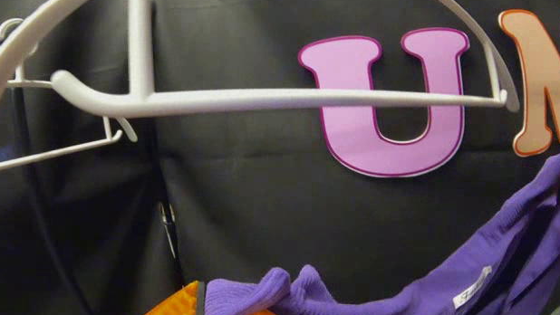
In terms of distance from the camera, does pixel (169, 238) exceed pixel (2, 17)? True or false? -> True.
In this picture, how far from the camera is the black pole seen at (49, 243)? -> 8.5 in.
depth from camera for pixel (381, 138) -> 19.0 in.
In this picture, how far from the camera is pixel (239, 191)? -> 21.5 in.
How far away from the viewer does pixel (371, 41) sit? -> 17.4 in.
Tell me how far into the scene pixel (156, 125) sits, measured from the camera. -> 21.6 in.
